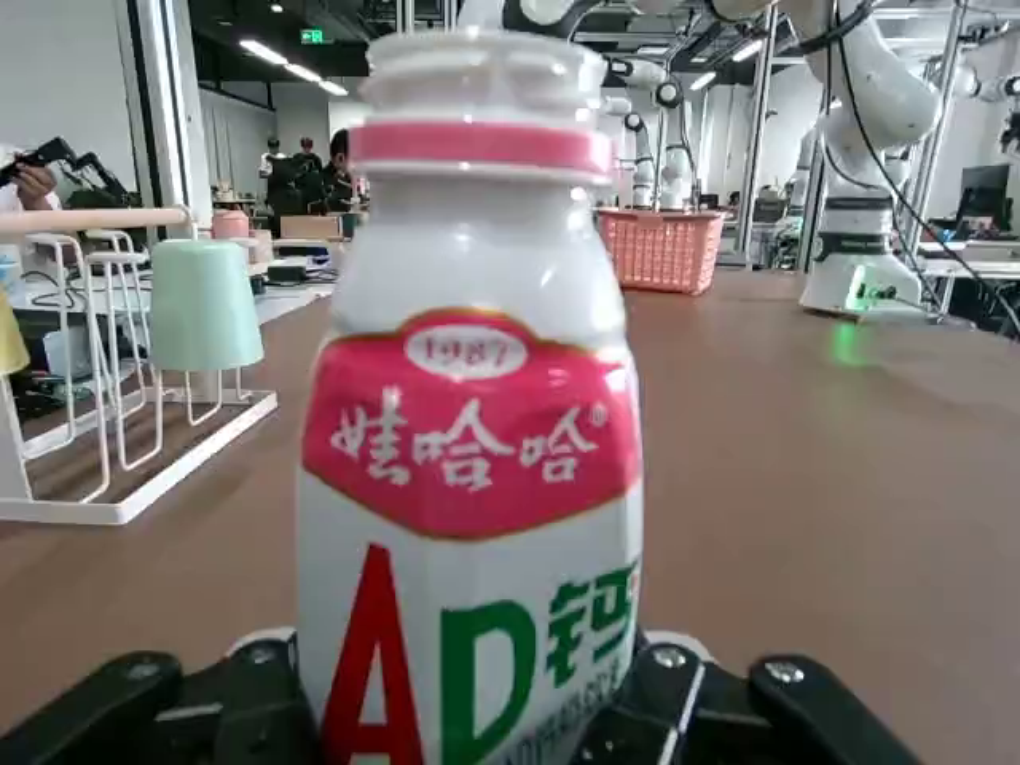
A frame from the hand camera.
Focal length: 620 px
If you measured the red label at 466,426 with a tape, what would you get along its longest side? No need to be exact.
about 4 centimetres
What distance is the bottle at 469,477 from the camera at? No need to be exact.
about 7 centimetres
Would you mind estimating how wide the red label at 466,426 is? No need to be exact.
about 3 centimetres
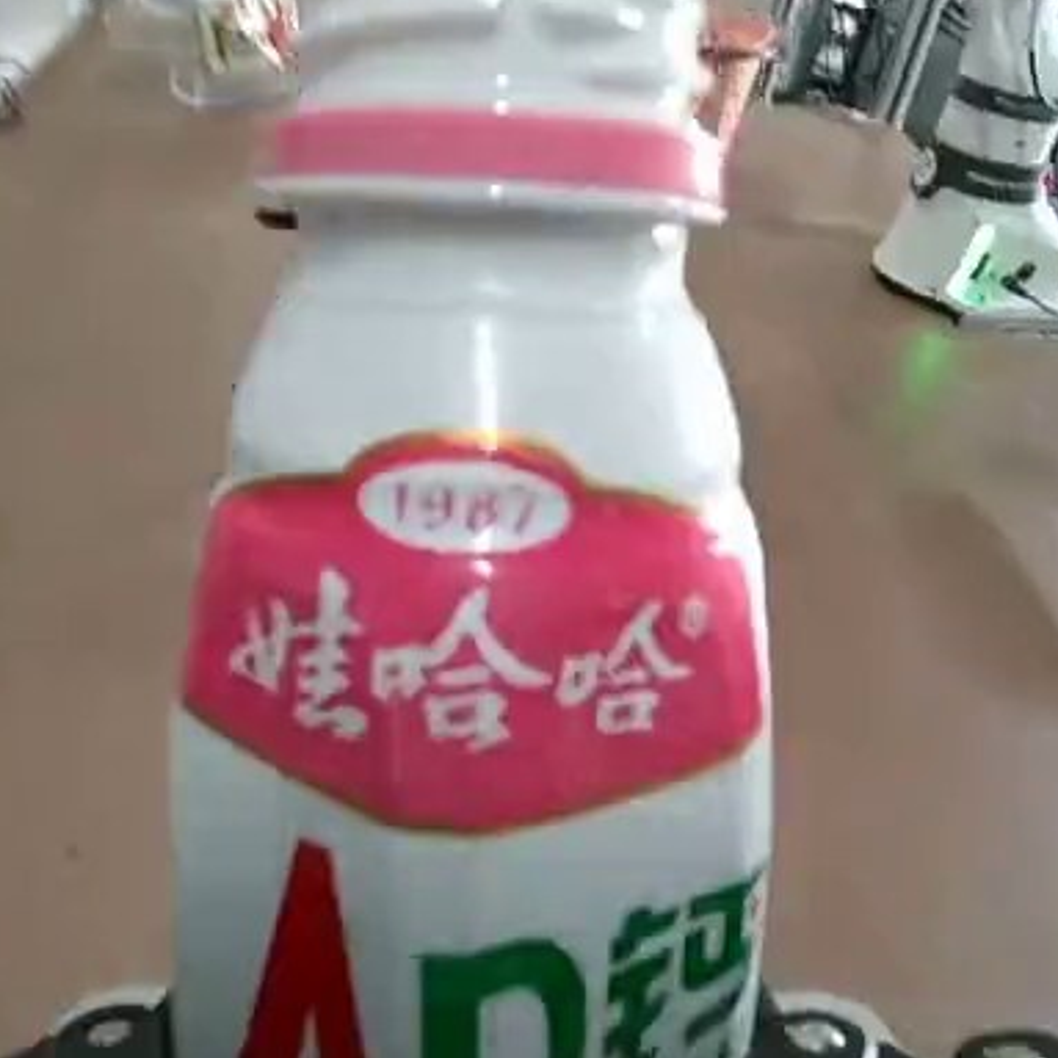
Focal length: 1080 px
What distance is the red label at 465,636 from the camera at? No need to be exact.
about 7 centimetres
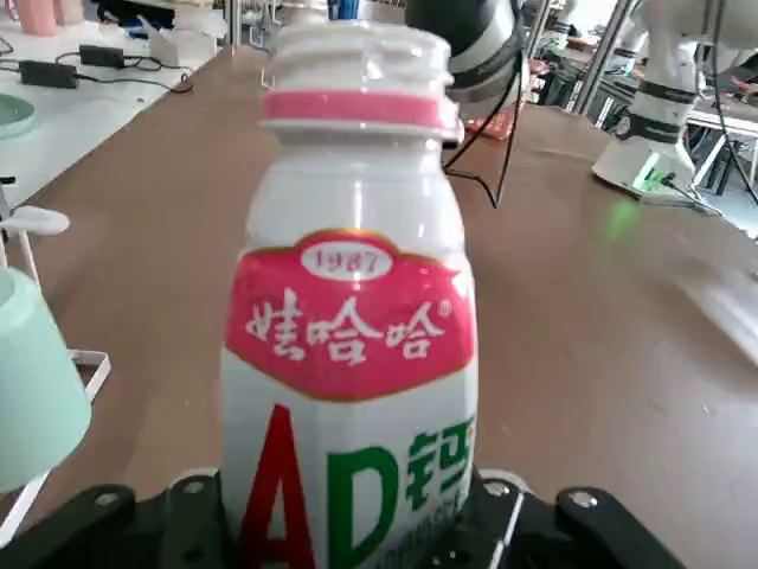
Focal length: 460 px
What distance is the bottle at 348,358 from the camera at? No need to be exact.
about 8 centimetres
